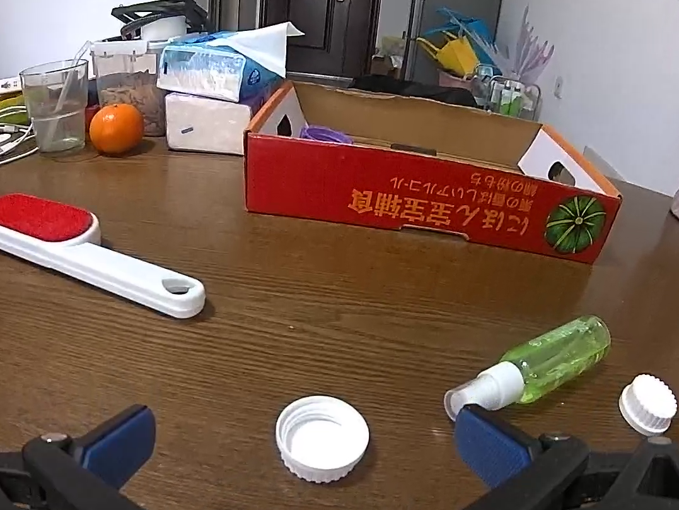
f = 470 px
Euclidean the upturned white bottle cap near (322, 447)–the red-padded lint brush near (82, 251): 212mm
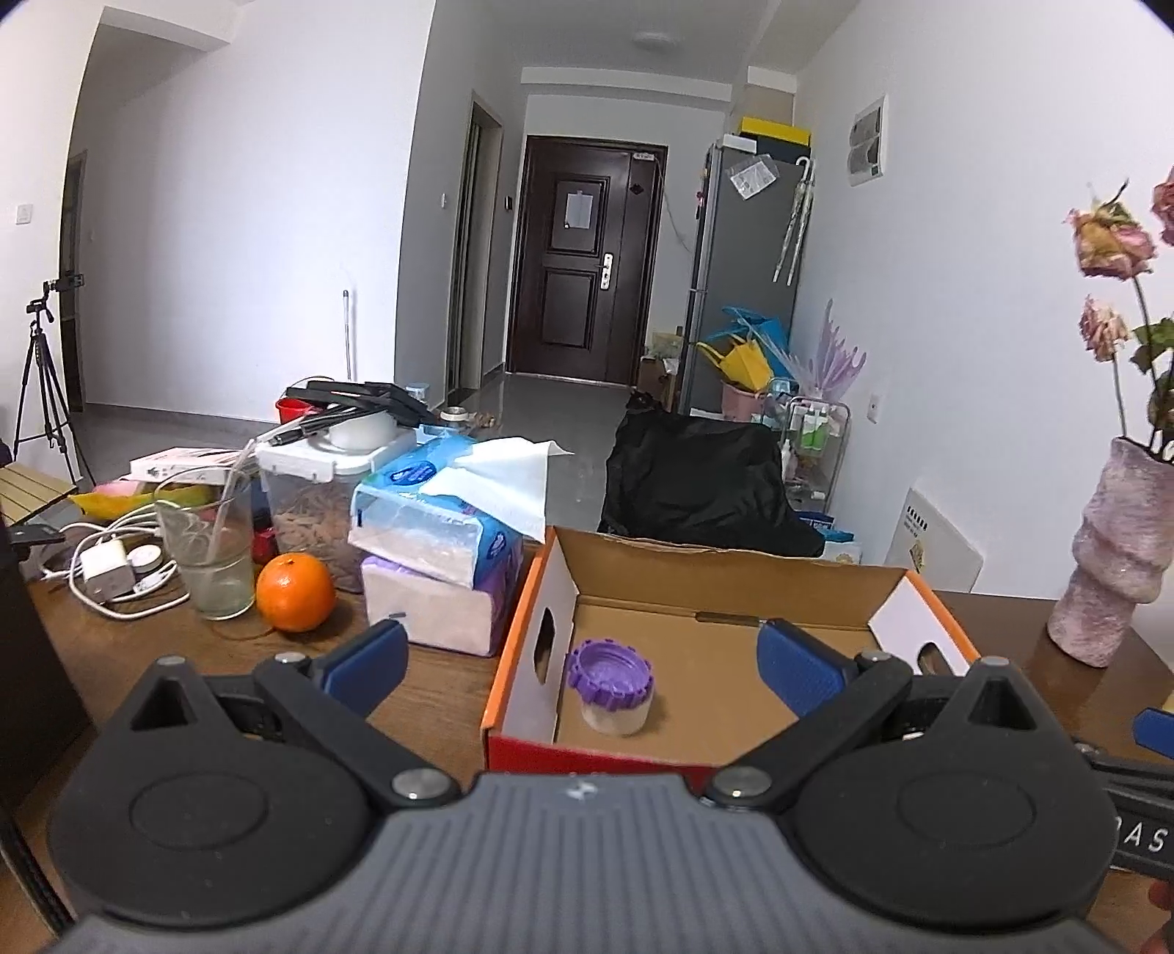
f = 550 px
Euclidean the tissue pack near (441, 525)–the purple-capped jar near (613, 687): 153mm
